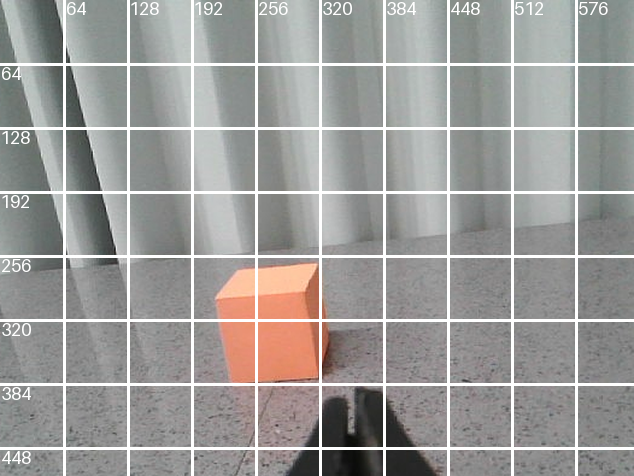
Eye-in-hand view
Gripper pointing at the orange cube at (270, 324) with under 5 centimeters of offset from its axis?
Nope.
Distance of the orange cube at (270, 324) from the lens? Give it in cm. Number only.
38.5
